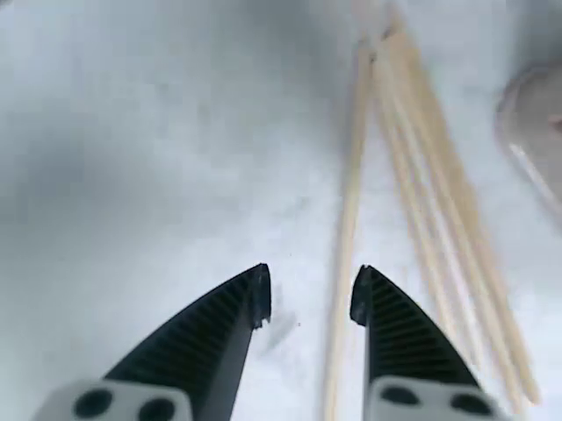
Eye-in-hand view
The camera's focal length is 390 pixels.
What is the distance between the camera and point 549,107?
I'd estimate 0.15 metres.
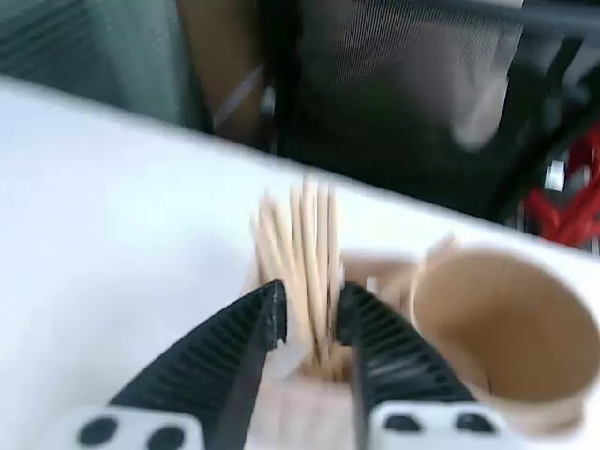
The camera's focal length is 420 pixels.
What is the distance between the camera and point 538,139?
I'd estimate 0.59 metres.
